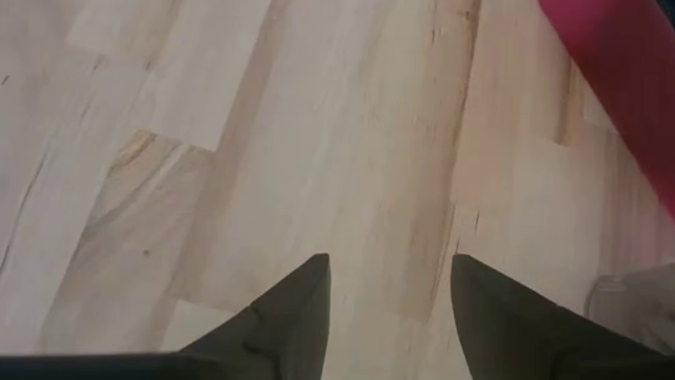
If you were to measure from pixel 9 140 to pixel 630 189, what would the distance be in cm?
38.0

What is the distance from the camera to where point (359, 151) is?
24.3 cm

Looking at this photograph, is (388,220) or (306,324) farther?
(388,220)

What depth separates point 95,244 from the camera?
20.2 centimetres

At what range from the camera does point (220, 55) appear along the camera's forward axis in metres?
0.24

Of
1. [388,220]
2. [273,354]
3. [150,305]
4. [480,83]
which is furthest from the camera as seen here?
[480,83]

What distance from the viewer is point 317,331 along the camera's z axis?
8.5cm

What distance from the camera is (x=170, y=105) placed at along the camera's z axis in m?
0.23

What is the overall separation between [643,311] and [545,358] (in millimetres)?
227

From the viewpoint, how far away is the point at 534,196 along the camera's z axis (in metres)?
0.26

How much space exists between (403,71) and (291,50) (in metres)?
0.07

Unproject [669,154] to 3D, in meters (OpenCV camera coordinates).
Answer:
(0.226, -0.024, 0.262)

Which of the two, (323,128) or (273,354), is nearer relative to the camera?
(273,354)

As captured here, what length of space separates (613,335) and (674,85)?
10.29 inches

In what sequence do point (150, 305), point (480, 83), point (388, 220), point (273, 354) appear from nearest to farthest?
point (273, 354) → point (150, 305) → point (388, 220) → point (480, 83)

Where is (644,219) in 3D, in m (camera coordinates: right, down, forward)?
(0.219, 0.021, 0.274)

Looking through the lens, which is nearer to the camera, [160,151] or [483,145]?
[160,151]

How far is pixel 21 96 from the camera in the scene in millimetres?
213

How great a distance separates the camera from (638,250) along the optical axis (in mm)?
266

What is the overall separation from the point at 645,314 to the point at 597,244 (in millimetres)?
52

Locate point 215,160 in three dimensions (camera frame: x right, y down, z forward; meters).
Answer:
(-0.066, -0.016, 0.224)

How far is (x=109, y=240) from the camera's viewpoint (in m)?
0.20

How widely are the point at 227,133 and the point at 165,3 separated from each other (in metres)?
0.09
